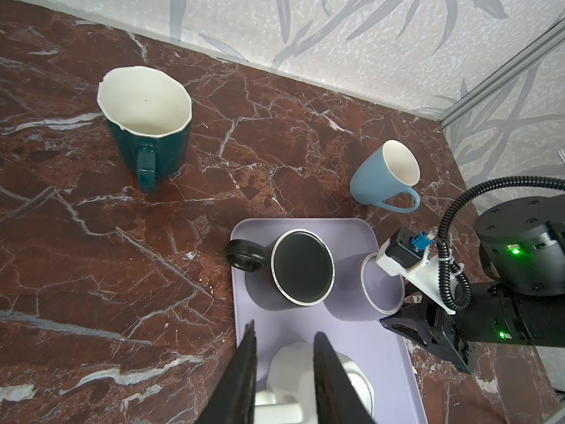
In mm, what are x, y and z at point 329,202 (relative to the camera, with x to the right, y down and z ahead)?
(87, -17, 443)

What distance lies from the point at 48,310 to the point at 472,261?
754 mm

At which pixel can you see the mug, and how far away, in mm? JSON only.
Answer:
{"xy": [373, 297], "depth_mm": 312}

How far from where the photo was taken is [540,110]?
23.48 inches

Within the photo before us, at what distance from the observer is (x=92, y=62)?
354 mm

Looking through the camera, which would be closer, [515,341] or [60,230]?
[515,341]

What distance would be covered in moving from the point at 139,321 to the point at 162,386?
6.9 centimetres

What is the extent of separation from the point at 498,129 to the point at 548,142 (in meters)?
0.115

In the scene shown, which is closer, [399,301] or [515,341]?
[515,341]

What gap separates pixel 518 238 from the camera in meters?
0.187

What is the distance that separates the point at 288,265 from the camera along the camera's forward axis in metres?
0.255

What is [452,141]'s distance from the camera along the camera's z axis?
78.2cm

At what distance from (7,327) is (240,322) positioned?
221mm

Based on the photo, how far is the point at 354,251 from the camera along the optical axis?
1.380 ft

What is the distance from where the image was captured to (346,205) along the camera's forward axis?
0.459m

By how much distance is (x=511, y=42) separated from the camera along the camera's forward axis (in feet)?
1.919

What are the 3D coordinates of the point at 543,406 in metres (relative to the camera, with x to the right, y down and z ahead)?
(0.530, 0.369, 0.477)

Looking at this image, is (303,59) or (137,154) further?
(303,59)
